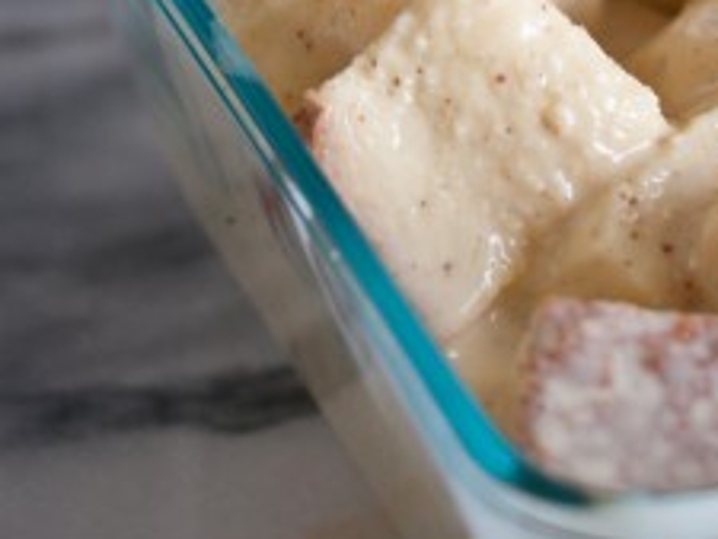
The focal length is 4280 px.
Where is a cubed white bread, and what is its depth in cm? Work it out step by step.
Location: (473, 132)
Opposite edges: (390, 269), (553, 7)
Size in pixels = sqrt((553 - 390)^2 + (269 - 7)^2) = 309 px
Actual size ≈ 3.3 cm
Distance = focal length * actual size / size in pixels = 4280 * 3.3 / 309 = 45.7 cm
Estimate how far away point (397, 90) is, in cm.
45.9
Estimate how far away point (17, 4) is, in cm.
57.9
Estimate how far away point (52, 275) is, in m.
0.52
